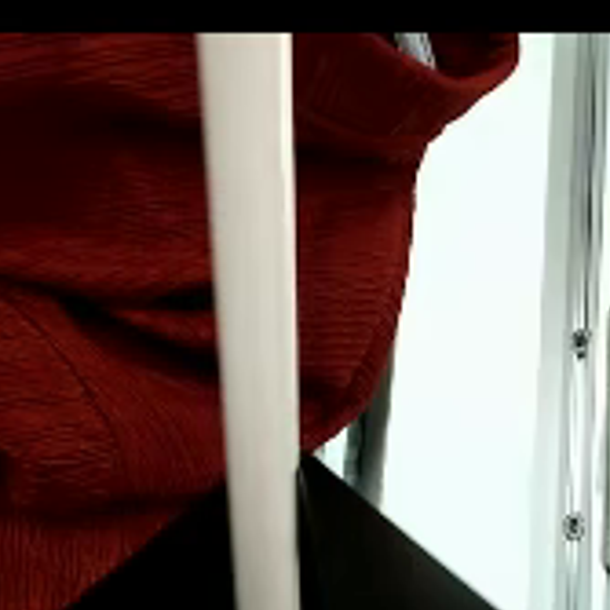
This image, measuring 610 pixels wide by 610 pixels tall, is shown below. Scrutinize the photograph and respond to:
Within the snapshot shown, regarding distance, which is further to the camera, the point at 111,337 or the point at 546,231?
the point at 546,231

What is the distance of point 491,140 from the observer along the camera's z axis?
1.149 ft

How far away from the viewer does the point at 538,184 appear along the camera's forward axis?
0.354 m

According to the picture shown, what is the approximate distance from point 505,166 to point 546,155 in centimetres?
2.1

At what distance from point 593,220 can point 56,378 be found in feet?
0.762

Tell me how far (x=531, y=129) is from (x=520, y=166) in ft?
0.058

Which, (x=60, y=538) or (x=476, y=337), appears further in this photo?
(x=476, y=337)

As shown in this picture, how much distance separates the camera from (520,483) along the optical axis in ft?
1.035

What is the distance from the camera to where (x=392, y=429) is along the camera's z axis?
30.3cm

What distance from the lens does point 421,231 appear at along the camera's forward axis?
0.327m

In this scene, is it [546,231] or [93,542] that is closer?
[93,542]

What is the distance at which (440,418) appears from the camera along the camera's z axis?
1.019 feet

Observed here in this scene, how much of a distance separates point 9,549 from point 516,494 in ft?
0.592

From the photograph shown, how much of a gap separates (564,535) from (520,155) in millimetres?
147

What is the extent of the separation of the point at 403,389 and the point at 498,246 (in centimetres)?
7.1

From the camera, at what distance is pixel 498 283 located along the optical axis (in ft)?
1.097

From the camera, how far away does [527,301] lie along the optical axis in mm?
337

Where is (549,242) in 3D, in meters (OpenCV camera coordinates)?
(0.095, -0.024, 0.348)

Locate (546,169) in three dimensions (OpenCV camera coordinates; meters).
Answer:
(0.095, -0.053, 0.357)

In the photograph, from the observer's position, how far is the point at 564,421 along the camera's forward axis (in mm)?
326

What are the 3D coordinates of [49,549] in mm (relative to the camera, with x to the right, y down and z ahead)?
(-64, 62, 215)
